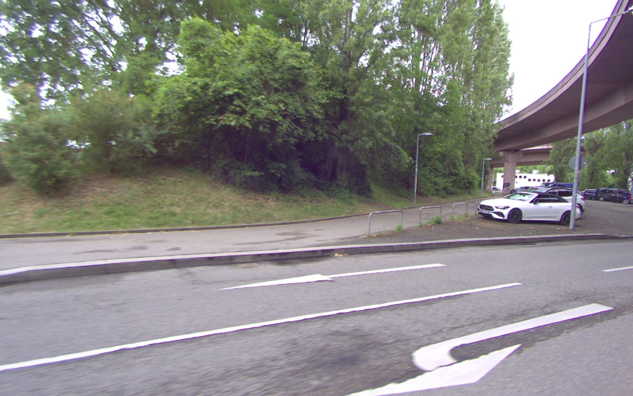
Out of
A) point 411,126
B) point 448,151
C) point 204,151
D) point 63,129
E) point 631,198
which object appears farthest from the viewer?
point 631,198

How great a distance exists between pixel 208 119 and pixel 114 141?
3011mm

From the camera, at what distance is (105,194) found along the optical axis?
10.00 meters

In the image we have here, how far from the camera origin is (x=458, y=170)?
32.9 meters

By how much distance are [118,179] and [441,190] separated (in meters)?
25.7

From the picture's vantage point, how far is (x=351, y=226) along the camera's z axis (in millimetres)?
11334

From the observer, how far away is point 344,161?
18.9 metres

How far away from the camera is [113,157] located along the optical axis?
1123 centimetres

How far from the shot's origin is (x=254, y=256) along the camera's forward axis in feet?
24.8

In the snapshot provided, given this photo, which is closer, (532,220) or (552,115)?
(532,220)

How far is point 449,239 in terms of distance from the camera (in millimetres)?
10578

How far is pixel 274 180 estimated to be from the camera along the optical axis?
14991 millimetres

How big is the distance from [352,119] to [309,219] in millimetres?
7075

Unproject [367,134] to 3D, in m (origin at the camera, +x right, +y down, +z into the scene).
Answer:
(2.31, -2.76, 16.17)

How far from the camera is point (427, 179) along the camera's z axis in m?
30.4

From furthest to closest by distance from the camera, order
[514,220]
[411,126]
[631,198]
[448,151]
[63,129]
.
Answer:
[631,198]
[448,151]
[411,126]
[514,220]
[63,129]

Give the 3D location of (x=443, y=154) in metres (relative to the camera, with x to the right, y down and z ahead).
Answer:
(11.59, -3.87, 32.93)

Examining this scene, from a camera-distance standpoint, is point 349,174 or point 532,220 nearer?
point 532,220

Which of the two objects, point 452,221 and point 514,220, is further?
point 514,220

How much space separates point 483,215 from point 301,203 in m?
9.00

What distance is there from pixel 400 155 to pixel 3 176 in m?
16.1

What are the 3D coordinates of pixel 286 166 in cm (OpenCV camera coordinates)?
(-124, -127, 1486)

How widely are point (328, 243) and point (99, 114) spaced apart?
24.4ft
